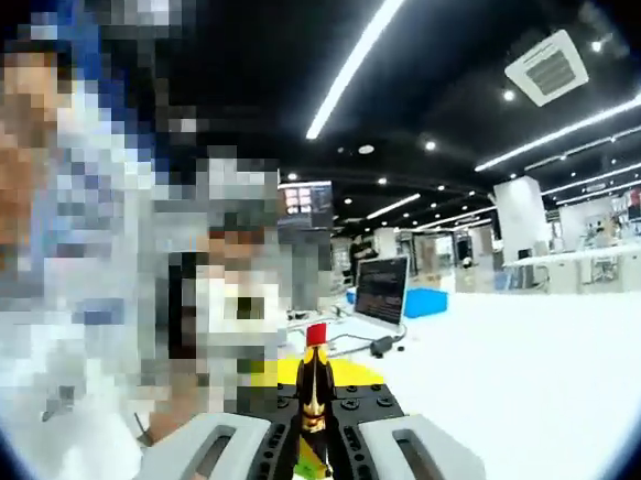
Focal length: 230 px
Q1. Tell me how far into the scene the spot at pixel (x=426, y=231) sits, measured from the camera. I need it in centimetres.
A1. ~543.5 cm.

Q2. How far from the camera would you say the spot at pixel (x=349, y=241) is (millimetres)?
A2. ~5365 mm.

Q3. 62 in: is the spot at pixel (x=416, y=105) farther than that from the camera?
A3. Yes.

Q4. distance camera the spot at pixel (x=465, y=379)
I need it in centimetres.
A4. ~33.0 cm.

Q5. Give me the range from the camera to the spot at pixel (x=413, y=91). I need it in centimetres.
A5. ~225.7 cm.

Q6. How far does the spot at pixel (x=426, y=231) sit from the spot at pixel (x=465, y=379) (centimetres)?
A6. ~565.8 cm.

